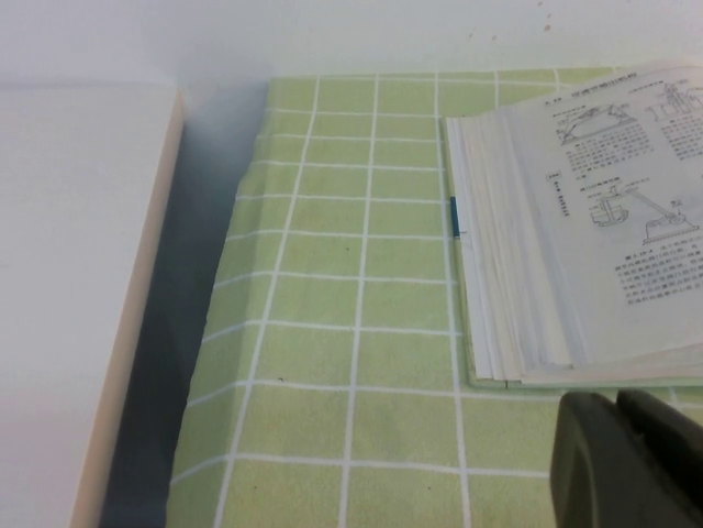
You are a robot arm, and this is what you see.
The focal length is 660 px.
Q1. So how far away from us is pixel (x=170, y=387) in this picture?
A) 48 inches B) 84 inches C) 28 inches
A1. C

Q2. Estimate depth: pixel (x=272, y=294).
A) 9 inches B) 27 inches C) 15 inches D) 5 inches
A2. C

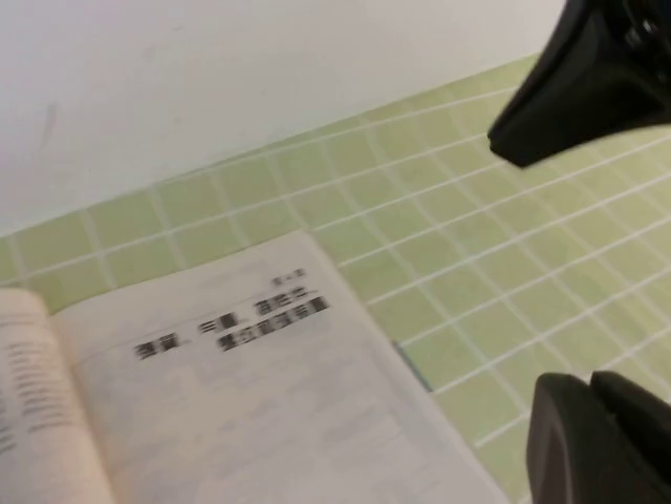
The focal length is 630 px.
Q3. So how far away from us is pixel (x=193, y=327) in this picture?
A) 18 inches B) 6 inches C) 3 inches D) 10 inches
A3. A

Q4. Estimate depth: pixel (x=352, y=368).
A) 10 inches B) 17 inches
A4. B

